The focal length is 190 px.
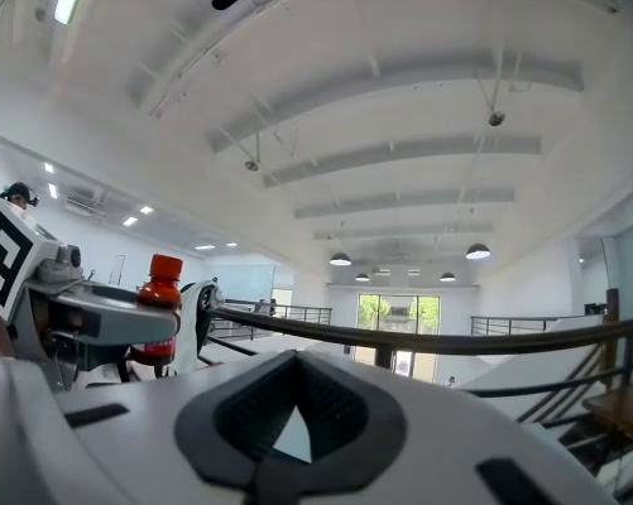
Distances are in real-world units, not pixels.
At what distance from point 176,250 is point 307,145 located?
526.0 centimetres

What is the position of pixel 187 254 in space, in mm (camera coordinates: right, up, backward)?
(-4275, -37, -5570)

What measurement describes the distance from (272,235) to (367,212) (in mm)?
2486

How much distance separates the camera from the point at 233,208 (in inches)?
145.06

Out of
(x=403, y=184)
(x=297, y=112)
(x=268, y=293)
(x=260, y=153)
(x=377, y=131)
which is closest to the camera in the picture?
(x=297, y=112)

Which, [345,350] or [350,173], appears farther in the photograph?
[345,350]

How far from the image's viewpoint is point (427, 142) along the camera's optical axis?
285.1 centimetres

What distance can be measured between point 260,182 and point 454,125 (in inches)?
153.38

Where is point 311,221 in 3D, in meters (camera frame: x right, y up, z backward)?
(-0.149, 0.923, -5.639)

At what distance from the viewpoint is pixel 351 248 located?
6.408 meters

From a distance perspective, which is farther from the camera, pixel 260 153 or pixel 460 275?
pixel 460 275

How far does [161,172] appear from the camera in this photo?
236.7 centimetres

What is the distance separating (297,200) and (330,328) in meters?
4.327

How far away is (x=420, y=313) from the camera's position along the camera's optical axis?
5631 millimetres

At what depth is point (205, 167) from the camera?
3072 millimetres

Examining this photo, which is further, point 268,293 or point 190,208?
point 268,293

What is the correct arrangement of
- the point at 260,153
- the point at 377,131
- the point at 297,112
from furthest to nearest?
the point at 260,153
the point at 377,131
the point at 297,112

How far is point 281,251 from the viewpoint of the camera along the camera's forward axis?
4.988 meters

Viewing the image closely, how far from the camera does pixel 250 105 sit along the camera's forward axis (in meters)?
2.271

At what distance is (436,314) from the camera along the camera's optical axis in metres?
5.462

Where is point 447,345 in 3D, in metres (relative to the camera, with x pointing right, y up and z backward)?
(0.508, -0.348, -0.612)

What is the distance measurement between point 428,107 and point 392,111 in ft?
1.803

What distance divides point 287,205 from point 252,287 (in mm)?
2673
